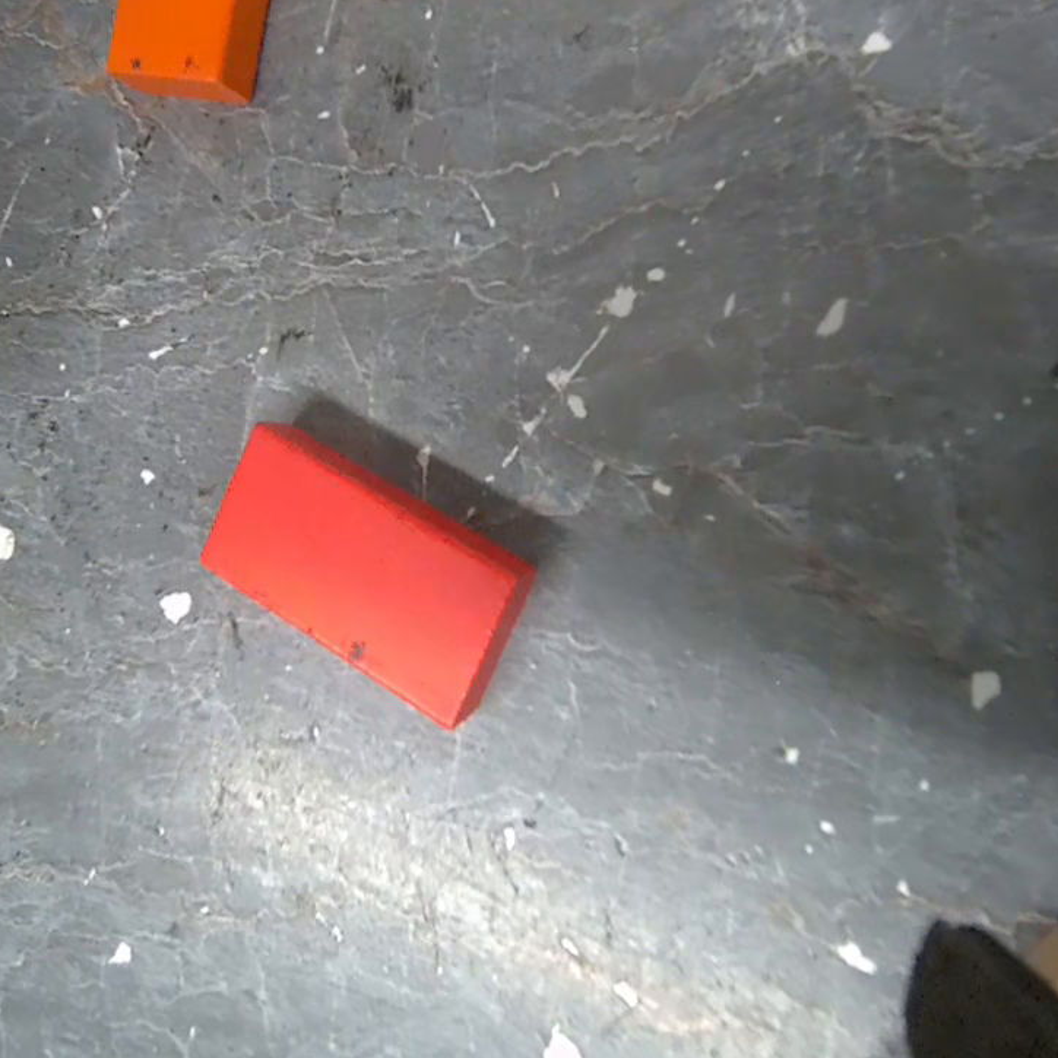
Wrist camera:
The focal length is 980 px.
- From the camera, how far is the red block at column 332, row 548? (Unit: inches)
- Measured from the camera, the red block at column 332, row 548 is 7.3 inches away.
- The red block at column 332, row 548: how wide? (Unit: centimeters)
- For the red block at column 332, row 548, the width is 3.1 centimeters.
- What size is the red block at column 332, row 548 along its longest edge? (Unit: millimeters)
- The span of the red block at column 332, row 548 along its longest direction is 61 millimeters.
